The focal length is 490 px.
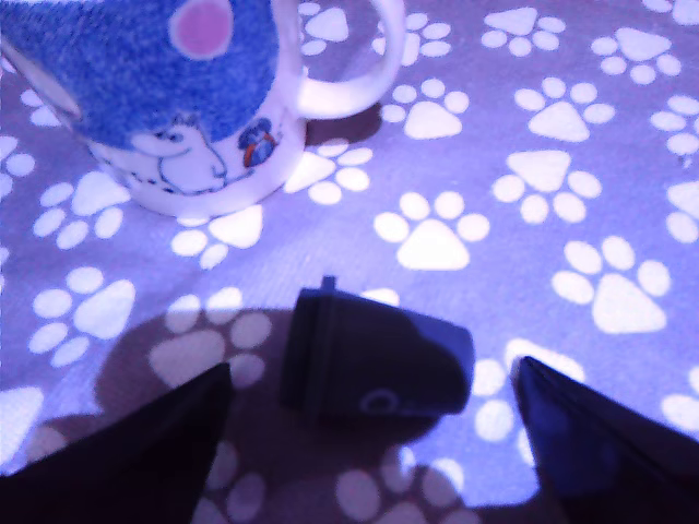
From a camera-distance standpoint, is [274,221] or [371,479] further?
[274,221]

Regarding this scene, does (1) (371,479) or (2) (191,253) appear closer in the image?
(1) (371,479)

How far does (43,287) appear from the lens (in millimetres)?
151

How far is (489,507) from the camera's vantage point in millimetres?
116

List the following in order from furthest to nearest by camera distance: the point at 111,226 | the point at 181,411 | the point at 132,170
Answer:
1. the point at 111,226
2. the point at 132,170
3. the point at 181,411

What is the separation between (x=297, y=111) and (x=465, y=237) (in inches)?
2.60

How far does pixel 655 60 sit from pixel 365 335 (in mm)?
169

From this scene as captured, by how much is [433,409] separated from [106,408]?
8.5 cm

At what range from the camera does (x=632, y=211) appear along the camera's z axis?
156mm

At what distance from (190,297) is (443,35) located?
0.146 m

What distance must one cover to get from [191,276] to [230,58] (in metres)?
0.065

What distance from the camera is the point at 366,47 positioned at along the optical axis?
20.2 centimetres

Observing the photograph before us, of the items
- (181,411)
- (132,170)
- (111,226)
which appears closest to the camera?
(181,411)

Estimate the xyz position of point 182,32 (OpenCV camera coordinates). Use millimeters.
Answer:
(-36, -50, 105)

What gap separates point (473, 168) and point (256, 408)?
10.4 cm

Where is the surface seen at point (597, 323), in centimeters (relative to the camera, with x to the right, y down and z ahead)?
(6.8, 1.6, 13.8)

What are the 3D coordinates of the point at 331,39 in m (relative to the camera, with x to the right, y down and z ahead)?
(-0.009, -0.094, 0.206)

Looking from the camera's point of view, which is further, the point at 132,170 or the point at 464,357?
the point at 132,170

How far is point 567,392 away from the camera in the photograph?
104 millimetres

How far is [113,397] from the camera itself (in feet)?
0.434

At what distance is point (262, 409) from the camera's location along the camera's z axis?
13.0cm

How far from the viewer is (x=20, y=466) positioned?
0.408ft

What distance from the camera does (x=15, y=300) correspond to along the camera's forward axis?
149 millimetres
